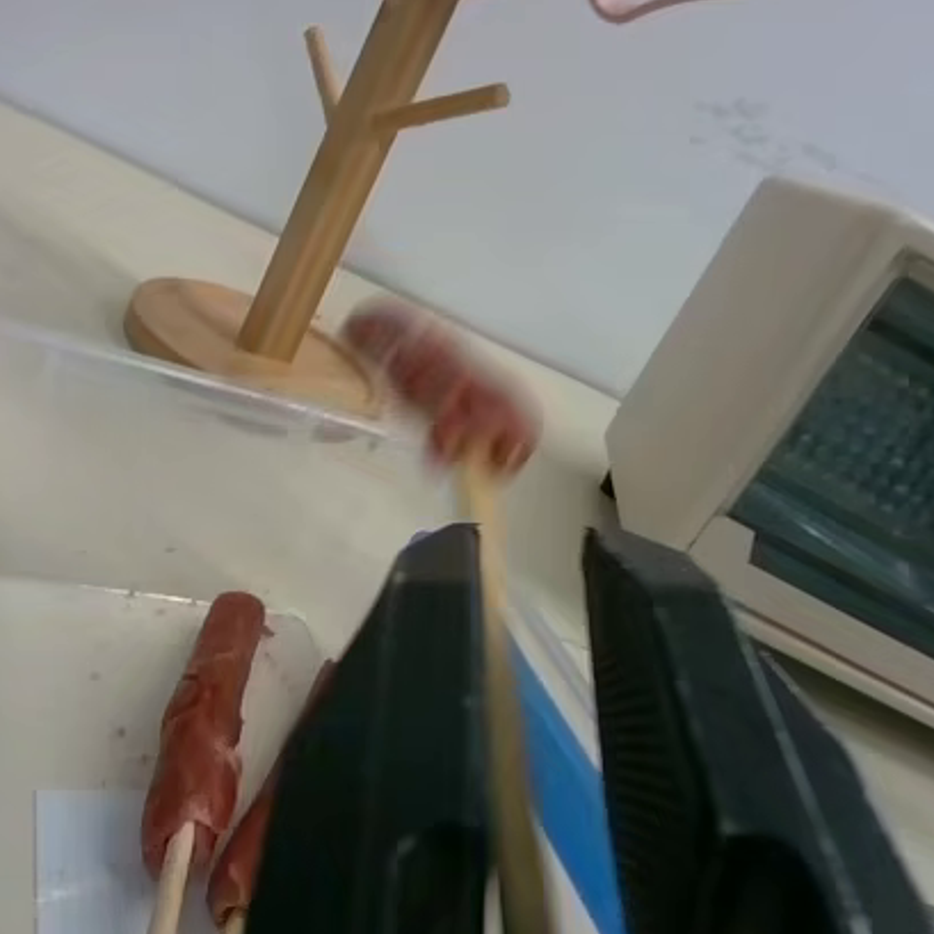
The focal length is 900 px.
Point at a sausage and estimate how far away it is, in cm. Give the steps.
Location: (199, 766)
Opposite edges: (163, 727), (236, 742)
Span in the image = √((236 − 163)² + (742 − 727)²) = 75 px
Actual span ≈ 1.6 cm
Distance from the camera = focal length × actual span / span in the image = 900 × 1.6 / 75 = 19.2 cm
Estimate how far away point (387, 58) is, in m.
0.349
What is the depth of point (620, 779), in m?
0.076
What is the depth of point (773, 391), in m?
0.357
